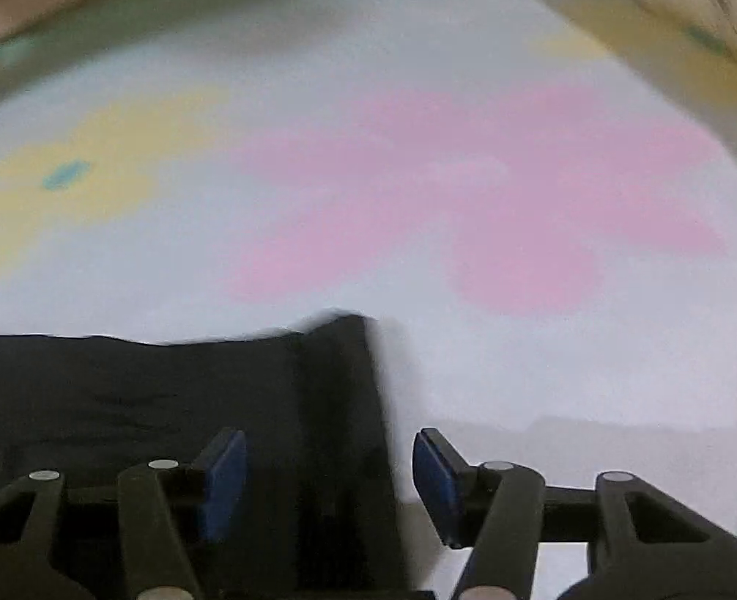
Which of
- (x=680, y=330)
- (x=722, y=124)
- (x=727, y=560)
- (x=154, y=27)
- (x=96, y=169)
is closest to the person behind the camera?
(x=727, y=560)

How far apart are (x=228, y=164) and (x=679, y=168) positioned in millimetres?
318

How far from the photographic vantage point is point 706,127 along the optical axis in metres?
0.333

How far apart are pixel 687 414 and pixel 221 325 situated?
237 mm

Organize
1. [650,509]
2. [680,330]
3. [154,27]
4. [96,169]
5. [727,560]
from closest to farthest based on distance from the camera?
[727,560]
[650,509]
[680,330]
[96,169]
[154,27]

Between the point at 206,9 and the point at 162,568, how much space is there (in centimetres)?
79.8

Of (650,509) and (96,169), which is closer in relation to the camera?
(650,509)

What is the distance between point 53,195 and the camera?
425mm

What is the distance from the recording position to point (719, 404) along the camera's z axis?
0.208 metres

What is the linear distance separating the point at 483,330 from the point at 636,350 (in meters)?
0.075

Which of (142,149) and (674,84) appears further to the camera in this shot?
(142,149)

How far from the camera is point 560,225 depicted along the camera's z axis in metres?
0.294

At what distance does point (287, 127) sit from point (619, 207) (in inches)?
9.88

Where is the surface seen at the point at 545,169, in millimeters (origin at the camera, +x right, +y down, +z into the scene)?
(112, -82, 326)

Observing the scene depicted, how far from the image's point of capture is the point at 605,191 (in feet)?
1.004

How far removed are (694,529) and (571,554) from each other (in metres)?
0.124

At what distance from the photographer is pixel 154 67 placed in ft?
1.881

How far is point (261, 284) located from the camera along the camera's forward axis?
30.3cm

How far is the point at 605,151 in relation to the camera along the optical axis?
331mm

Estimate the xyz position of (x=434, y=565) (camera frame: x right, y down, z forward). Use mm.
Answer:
(25, 97, 185)

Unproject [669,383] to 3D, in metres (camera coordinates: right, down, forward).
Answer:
(0.137, 0.037, 0.221)

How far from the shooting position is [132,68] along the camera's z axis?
588mm

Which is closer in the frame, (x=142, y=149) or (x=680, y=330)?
(x=680, y=330)
